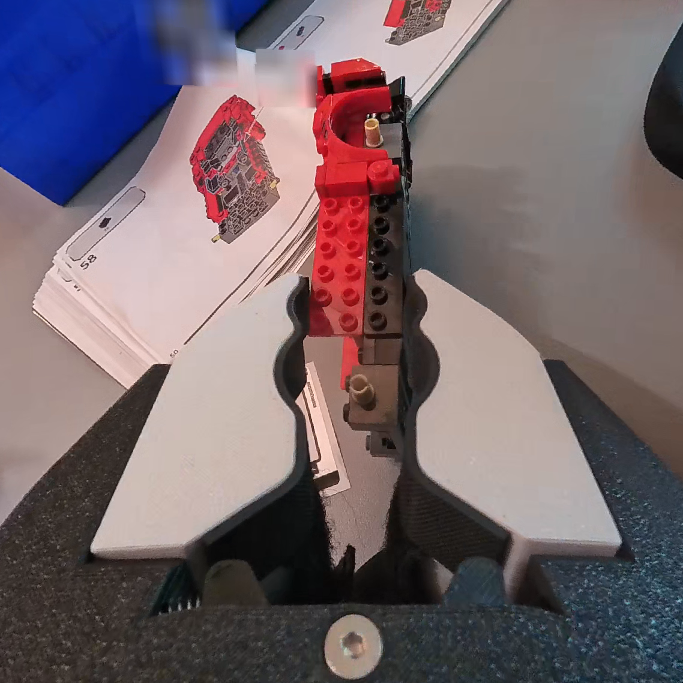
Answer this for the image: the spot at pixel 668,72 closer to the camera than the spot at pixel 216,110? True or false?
True
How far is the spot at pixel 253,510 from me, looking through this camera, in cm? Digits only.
7.0
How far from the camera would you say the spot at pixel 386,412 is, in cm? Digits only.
12.6
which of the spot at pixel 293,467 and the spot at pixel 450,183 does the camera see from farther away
spot at pixel 450,183
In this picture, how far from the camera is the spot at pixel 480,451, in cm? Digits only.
7.6
